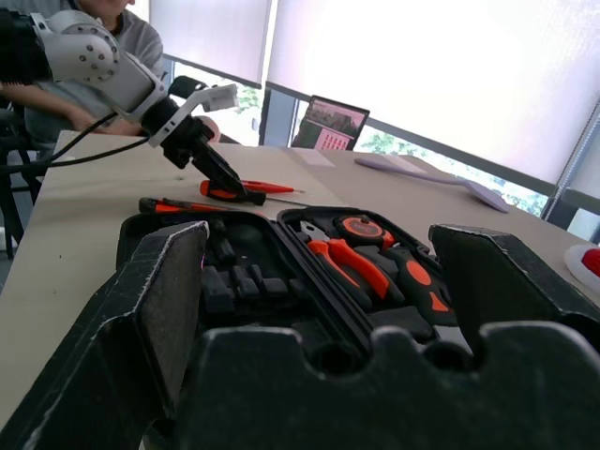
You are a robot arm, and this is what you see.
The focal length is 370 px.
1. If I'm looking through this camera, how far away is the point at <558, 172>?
Approximately 79.8 centimeters.
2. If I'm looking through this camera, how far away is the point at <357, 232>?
Approximately 40.4 centimeters.
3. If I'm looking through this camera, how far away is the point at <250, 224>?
Approximately 39.3 centimeters.
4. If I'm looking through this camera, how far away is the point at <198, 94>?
Approximately 40.6 centimeters.
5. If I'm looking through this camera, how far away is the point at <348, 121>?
Approximately 112.9 centimeters.
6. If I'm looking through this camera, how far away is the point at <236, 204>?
Approximately 48.7 centimeters.
